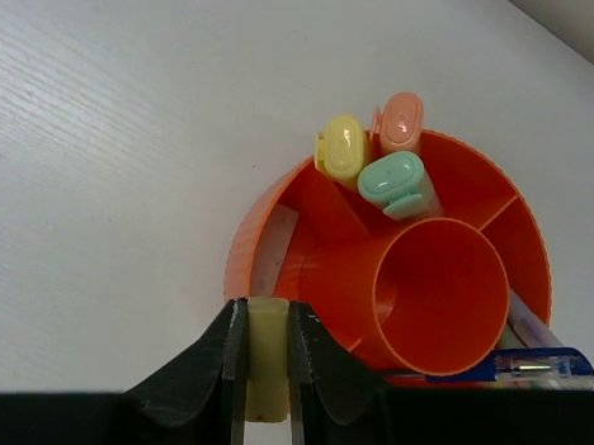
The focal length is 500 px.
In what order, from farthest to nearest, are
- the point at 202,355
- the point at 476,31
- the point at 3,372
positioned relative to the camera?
1. the point at 476,31
2. the point at 3,372
3. the point at 202,355

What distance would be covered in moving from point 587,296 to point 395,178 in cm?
27.1

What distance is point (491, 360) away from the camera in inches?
8.39

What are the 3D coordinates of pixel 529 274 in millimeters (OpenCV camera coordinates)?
(113, 26, 249)

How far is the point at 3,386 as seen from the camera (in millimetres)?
250

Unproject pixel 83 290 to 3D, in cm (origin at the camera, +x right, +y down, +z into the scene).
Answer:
(-11.7, 3.8, 26.6)

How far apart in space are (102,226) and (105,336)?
6.1 cm

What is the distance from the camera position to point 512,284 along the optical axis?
0.254 m

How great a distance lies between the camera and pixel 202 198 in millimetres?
290

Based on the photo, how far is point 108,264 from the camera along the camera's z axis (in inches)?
10.68

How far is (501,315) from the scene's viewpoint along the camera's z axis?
20.7 centimetres

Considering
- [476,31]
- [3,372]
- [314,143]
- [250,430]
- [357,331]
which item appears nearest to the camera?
[357,331]

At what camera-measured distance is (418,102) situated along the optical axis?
0.187m

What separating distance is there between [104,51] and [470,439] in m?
0.297

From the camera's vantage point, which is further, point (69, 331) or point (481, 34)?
point (481, 34)

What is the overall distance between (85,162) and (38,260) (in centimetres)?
5.9

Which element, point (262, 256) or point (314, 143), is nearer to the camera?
point (262, 256)

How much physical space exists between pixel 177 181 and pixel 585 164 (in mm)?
295

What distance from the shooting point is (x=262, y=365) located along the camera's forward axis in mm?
133

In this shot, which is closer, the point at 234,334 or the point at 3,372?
the point at 234,334

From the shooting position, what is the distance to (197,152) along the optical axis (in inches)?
11.47

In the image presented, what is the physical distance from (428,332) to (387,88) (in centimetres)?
17.2

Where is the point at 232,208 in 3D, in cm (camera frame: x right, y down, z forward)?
(-3.8, -0.8, 29.6)
